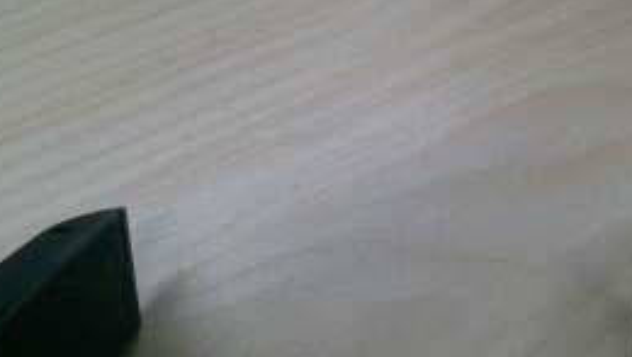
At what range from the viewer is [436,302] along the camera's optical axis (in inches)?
3.83

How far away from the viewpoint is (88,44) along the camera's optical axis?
0.438 feet

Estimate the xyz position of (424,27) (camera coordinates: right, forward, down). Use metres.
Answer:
(0.027, 0.130, -0.037)

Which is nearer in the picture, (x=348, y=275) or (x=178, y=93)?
(x=348, y=275)

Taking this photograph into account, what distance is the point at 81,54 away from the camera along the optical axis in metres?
0.132

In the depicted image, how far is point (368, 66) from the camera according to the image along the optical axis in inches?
4.93

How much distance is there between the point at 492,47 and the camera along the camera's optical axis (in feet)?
0.413

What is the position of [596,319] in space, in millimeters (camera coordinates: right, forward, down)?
(52, 94, 26)

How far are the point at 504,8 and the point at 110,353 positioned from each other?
0.382 ft

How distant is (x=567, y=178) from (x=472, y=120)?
0.93 inches

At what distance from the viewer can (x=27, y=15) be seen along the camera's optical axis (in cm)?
13.9

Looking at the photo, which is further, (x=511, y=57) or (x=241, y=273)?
(x=511, y=57)

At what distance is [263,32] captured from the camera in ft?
0.434

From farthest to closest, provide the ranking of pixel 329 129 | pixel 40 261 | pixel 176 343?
pixel 329 129
pixel 176 343
pixel 40 261

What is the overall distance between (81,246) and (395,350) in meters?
0.055

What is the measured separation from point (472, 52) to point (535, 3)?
0.024m

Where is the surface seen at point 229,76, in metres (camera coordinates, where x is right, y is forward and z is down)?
(-0.020, 0.126, -0.024)

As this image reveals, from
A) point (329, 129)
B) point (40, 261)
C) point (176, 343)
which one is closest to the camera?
point (40, 261)

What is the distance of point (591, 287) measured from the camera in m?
0.097

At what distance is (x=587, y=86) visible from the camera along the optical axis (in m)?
0.119

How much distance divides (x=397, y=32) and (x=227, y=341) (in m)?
0.082

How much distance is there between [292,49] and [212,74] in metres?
0.020

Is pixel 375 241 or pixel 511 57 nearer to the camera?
pixel 375 241
